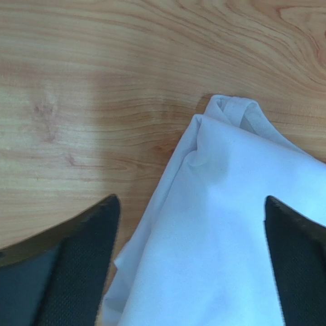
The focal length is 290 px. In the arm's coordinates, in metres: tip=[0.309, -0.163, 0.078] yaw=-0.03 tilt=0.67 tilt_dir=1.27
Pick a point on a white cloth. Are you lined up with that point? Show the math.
White cloth: pixel (252, 224)
Where the gripper would land if lowered straight down: (178, 181)
Offset right in the image ≈ 0.052 m
Offset up in the image ≈ -0.033 m
Image right, in the arm's axes = (cos(yaw), sin(yaw)) = (cos(-0.03), sin(-0.03)) = (1.000, -0.030)
Image up, in the arm's axes = (-sin(yaw), cos(yaw)) = (0.030, 1.000)
Move = offset right · image right + offset up · image up = 0.052 · (1.000, -0.030) + (-0.033) · (0.030, 1.000) = (0.051, -0.035) m
Goal = tip + move = (0.309, -0.163) + (0.051, -0.035) = (0.360, -0.198) m
Length of the move = √(0.051² + (-0.035)²) = 0.062 m
Lined up (within 0.02 m)? 0.062 ≥ 0.02, so no
